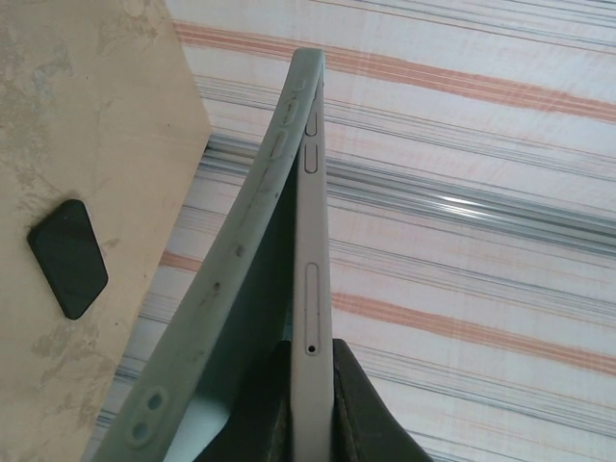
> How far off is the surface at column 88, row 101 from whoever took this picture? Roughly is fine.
about 42 cm
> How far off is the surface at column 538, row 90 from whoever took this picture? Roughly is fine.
about 50 cm
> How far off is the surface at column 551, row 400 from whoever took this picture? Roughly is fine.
about 67 cm
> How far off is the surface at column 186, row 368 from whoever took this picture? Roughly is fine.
about 7 cm
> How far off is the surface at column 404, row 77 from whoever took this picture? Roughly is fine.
about 54 cm
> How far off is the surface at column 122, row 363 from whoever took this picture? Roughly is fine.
about 68 cm
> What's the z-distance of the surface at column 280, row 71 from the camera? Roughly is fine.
about 59 cm
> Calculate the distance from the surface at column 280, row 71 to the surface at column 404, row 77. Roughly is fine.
about 19 cm
